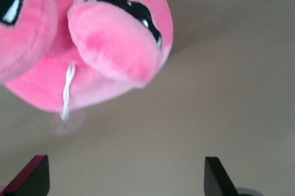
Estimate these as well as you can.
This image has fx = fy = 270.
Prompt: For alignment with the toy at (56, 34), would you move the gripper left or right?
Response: left

